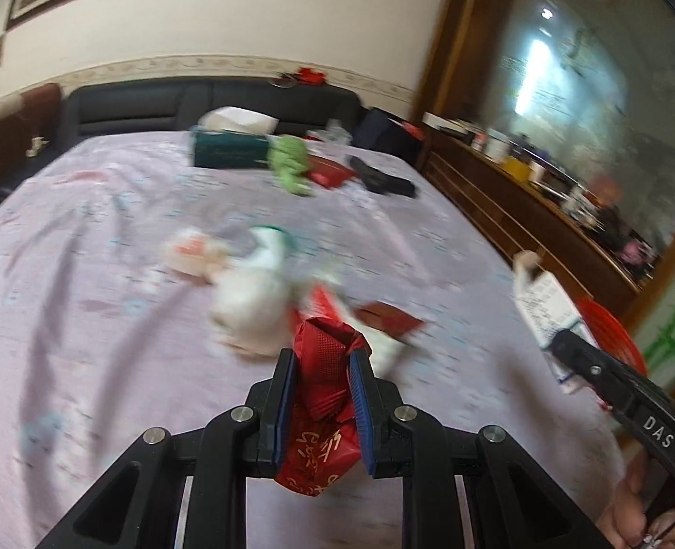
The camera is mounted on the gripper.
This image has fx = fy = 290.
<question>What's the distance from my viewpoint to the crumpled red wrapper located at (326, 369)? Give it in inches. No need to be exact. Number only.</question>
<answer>4</answer>
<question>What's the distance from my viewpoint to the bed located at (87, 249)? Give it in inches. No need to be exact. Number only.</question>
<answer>9</answer>
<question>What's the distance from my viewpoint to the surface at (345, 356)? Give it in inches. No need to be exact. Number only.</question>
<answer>5</answer>
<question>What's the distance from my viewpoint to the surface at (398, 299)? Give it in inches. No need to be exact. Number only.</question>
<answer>12</answer>
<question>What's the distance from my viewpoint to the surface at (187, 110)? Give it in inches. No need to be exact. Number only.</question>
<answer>47</answer>
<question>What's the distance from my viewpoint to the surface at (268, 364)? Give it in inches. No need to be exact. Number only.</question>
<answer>8</answer>
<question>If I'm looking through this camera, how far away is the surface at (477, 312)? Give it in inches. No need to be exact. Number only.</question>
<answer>13</answer>
